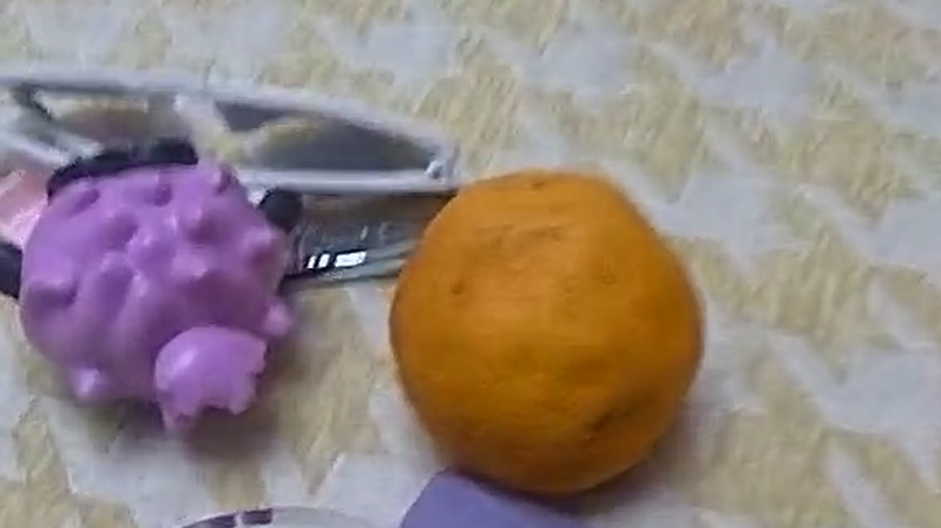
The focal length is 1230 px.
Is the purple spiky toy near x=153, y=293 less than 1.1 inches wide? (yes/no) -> No
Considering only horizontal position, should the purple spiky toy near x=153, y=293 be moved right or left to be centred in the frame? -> Right
